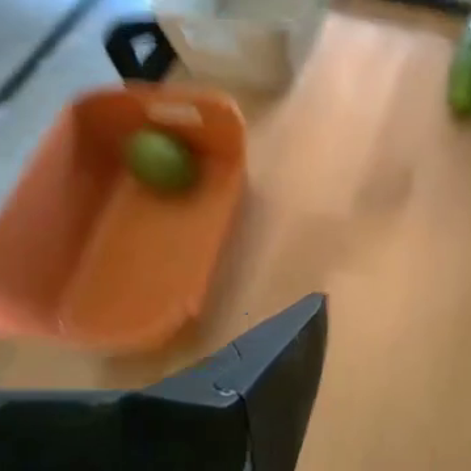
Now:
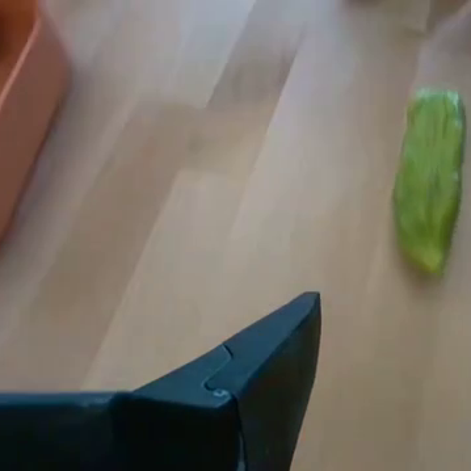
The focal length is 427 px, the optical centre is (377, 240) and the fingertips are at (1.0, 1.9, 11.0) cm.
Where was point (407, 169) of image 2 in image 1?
out of view
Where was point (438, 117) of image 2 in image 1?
out of view
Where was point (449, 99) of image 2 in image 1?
out of view
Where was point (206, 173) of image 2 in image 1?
[351, 272]
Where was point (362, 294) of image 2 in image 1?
out of view
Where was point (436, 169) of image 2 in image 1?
out of view
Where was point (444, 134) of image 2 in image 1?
out of view
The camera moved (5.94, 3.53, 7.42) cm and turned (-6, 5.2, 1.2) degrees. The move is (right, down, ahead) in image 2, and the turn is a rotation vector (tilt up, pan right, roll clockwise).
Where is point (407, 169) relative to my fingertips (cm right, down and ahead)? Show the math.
Same point in image 1: out of view, so can't triangulate
Depth by eye ≈ 25.6 cm
Right of the camera = (x - centre x) * depth / focal length = (407 - 377) * 25.6 / 427 = 1.8 cm
Down from the camera = (y - centre y) * depth / focal length = (169 - 240) * 25.6 / 427 = -4.3 cm
Offset = (right, down, depth) - fingertips = (1.8, -4.3, 25.6) - (1.0, 1.9, 11.0) = (0.8, -6.2, 14.6) cm
Is that point where the fingertips would close? no
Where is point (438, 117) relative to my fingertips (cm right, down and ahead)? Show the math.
Same point in image 1: out of view, so can't triangulate
Depth by eye ≈ 26.3 cm
Right of the camera = (x - centre x) * depth / focal length = (438 - 377) * 26.3 / 427 = 3.8 cm
Down from the camera = (y - centre y) * depth / focal length = (117 - 240) * 26.3 / 427 = -7.6 cm
Offset = (right, down, depth) - fingertips = (3.8, -7.6, 26.3) - (1.0, 1.9, 11.0) = (2.8, -9.5, 15.3) cm
Is that point where the fingertips would close? no
